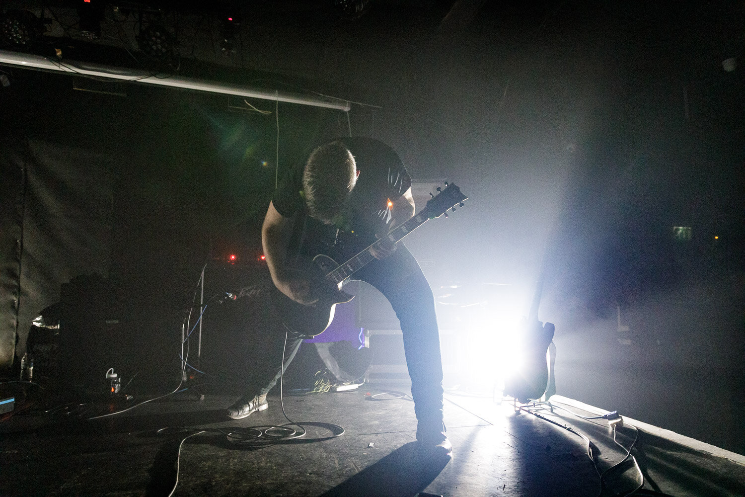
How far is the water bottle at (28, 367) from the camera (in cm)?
406.6
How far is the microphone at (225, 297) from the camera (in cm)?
362.5
